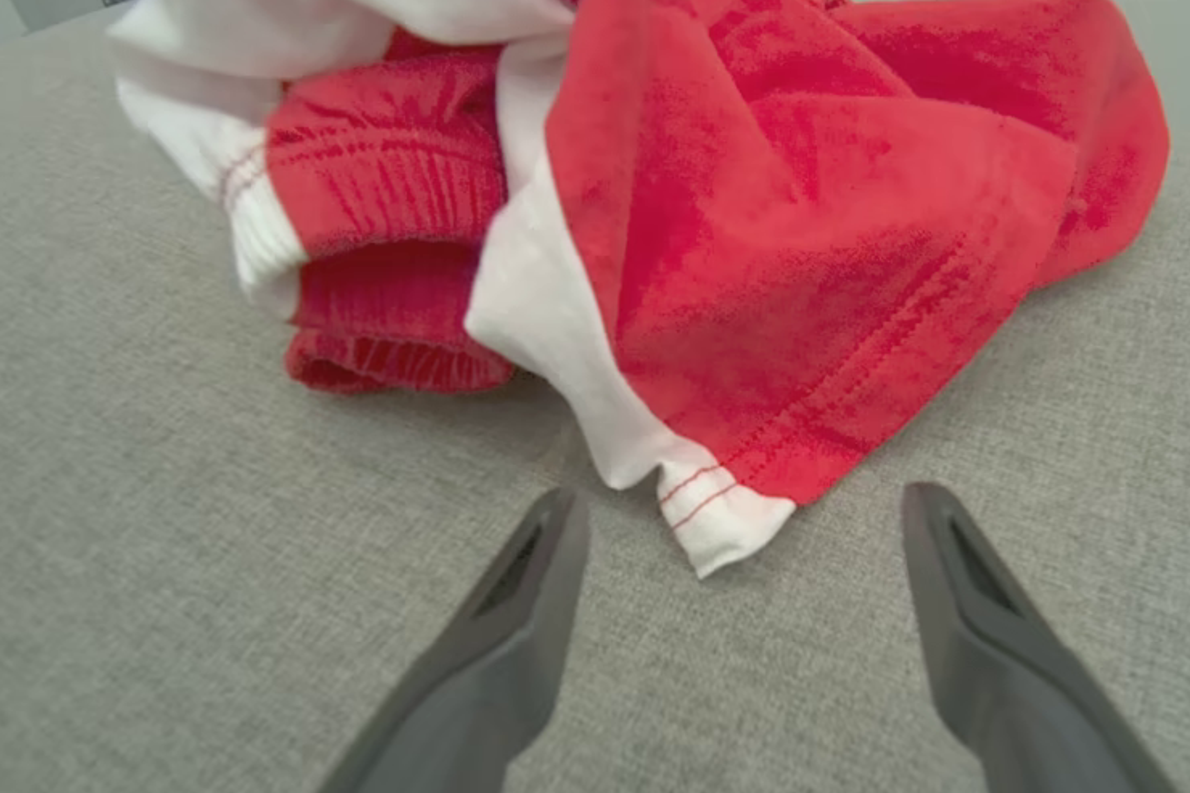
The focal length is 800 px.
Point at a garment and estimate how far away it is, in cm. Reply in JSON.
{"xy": [660, 177], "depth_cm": 13.3}
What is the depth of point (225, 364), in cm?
18.8
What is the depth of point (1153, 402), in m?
0.172
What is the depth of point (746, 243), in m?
0.135
